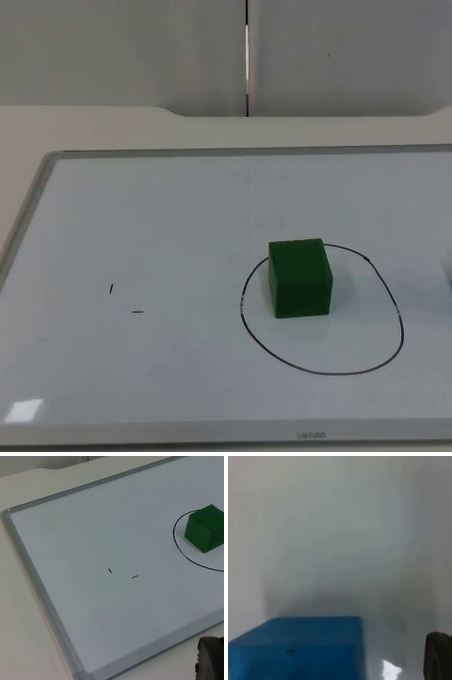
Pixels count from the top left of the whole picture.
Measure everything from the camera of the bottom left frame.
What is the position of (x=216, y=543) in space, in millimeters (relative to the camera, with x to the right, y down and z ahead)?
(170, -40, 522)

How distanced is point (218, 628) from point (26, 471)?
53.0 centimetres

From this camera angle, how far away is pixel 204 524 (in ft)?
1.643

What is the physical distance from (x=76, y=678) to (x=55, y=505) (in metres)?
0.362

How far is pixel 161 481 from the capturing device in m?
0.672

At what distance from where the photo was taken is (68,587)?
0.483 m

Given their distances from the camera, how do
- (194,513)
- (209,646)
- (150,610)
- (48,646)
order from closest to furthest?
(209,646), (48,646), (150,610), (194,513)

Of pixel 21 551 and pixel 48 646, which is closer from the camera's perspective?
pixel 48 646

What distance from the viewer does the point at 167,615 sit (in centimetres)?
44.9

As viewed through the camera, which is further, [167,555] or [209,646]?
[167,555]

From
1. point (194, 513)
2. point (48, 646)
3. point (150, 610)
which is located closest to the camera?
point (48, 646)

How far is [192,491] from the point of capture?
0.646m

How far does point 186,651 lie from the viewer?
413 millimetres

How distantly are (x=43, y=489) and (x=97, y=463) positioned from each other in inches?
5.91

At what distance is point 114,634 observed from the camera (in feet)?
1.405

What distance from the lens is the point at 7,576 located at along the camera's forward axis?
1.639 ft

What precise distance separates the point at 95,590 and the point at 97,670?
12.8cm

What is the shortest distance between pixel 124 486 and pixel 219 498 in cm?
19.1

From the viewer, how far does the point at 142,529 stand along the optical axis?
573 millimetres

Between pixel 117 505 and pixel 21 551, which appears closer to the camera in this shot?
pixel 21 551

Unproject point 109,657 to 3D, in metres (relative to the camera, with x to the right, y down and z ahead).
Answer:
(-0.004, 0.117, 0.406)

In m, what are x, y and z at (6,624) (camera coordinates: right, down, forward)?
(-0.151, 0.080, 0.439)

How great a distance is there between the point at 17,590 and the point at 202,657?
407mm
